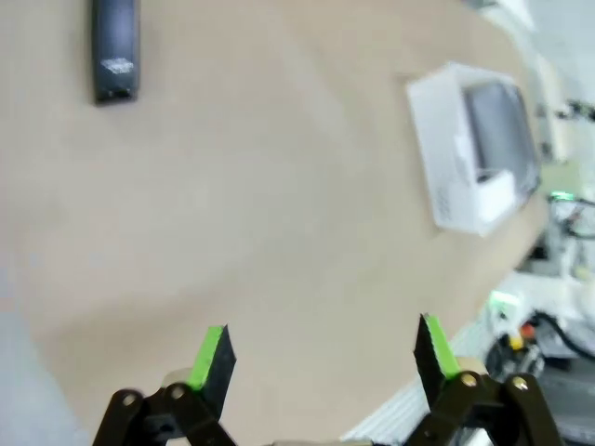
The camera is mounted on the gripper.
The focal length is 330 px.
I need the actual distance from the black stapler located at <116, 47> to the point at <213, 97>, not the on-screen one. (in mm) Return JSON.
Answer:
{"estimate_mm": 97}
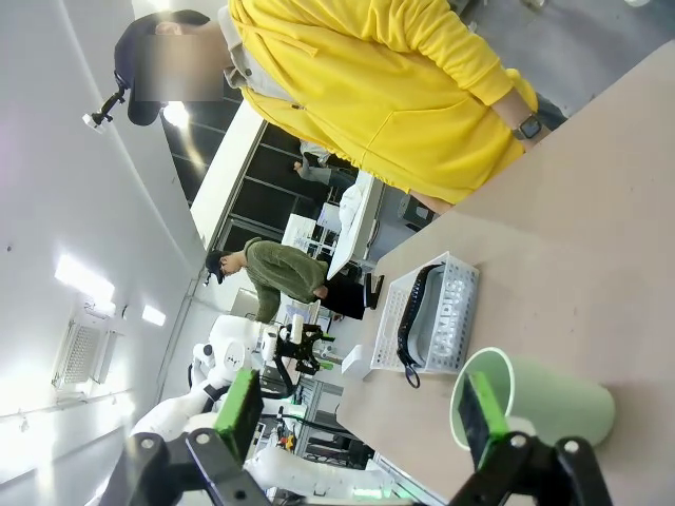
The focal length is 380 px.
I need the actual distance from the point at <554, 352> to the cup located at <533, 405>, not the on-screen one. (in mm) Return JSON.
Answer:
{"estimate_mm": 246}
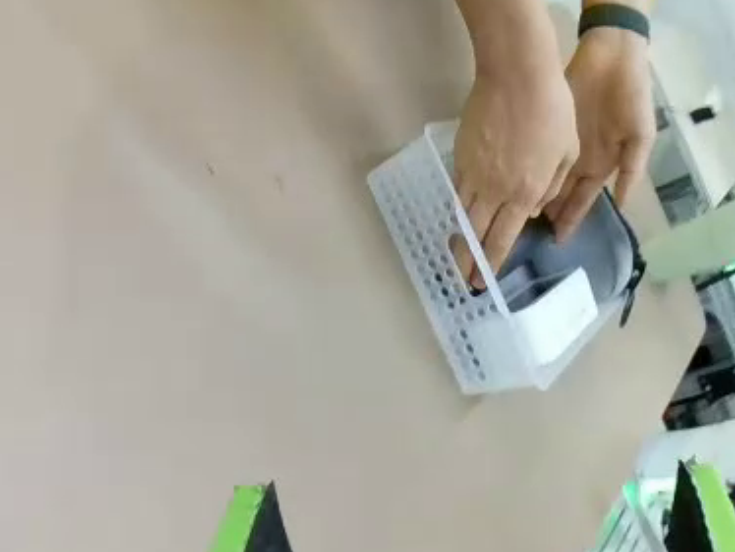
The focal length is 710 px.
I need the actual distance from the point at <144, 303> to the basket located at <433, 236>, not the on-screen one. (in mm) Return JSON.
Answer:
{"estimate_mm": 237}
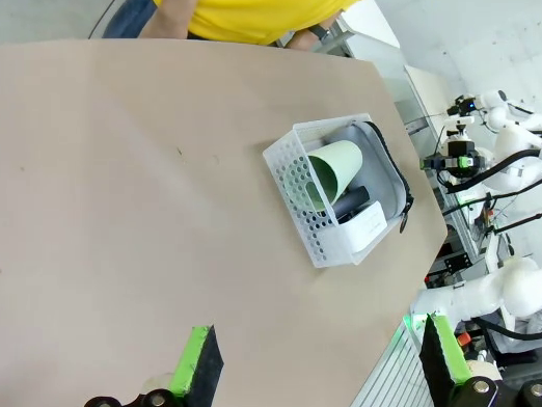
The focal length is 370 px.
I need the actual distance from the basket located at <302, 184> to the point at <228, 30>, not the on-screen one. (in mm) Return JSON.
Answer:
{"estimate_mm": 327}
